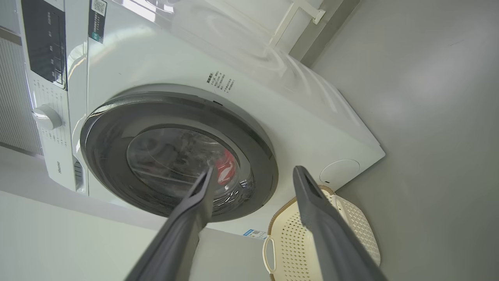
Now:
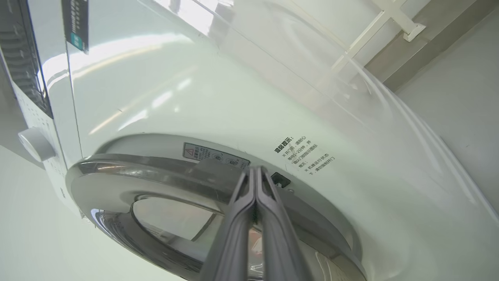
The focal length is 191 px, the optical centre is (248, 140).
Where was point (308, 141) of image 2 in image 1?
[220, 73]
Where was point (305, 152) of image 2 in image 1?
[220, 80]
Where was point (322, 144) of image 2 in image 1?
[226, 74]
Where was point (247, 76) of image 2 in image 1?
[187, 48]
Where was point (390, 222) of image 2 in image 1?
[271, 111]
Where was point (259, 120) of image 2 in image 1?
[197, 67]
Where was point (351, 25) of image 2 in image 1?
[273, 17]
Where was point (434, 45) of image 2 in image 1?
[331, 24]
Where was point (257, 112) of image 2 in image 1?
[195, 63]
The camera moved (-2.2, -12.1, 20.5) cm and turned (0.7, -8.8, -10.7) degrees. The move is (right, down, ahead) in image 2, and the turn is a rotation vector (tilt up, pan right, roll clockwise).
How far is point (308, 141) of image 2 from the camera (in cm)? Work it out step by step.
Same point in image 1: (220, 73)
Lens distortion: small
Corrected for the turn = (220, 73) rotated by (-0.7, 8.8, 10.7) degrees = (262, 75)
Parallax in y = 75 - 141 = -66 px
Pixels from centre = 75 - 140 = -65 px
Depth = (focal length × move down - pixels from centre × move ahead) / parallax = (191 × (-12.1) - (-65) × 20.5) / (-66) = (-2311.1 - (-1332.5)) / (-66) = -978.6 / (-66) = 14.8 cm
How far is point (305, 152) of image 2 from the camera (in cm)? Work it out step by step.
Same point in image 1: (220, 80)
Lens distortion: small
Corrected for the turn = (220, 80) rotated by (-0.7, 8.8, 10.7) degrees = (261, 82)
Parallax in y = 82 - 152 = -70 px
Pixels from centre = 82 - 140 = -58 px
Depth = (focal length × move down - pixels from centre × move ahead) / parallax = (191 × (-12.1) - (-58) × 20.5) / (-70) = (-2311.1 - (-1189)) / (-70) = -1122.1 / (-70) = 16.0 cm
